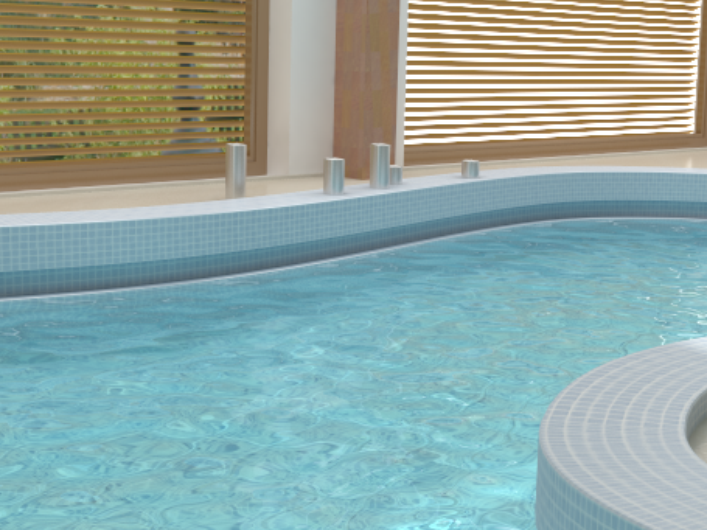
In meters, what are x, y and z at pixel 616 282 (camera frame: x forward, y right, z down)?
(7.10, 1.37, 0.09)

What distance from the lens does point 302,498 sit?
3.79 metres

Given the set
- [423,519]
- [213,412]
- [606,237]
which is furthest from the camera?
[606,237]

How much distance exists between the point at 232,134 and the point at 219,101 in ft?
0.83

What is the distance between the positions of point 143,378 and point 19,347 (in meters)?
0.69

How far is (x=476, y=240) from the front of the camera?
8.40 metres

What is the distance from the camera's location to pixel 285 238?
7201 mm

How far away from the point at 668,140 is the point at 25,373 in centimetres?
848

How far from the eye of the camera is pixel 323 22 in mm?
9126

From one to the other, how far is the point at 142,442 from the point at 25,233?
228 cm

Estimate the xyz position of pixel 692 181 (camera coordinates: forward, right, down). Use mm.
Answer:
(9524, 2385, -591)

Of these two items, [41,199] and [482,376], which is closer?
[482,376]

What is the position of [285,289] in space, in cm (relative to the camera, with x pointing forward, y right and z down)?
(671, -32, 12)

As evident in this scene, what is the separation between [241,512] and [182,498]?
0.20 metres

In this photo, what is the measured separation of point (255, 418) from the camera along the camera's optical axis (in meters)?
4.54

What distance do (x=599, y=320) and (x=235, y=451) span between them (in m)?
2.43

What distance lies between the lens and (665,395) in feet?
11.8

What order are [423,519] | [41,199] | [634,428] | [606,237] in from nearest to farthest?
[634,428], [423,519], [41,199], [606,237]

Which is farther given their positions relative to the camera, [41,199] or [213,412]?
[41,199]

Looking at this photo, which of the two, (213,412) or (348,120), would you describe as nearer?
(213,412)

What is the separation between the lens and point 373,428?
4.45 metres

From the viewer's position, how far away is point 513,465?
4.08m

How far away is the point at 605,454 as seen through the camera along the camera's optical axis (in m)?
3.08
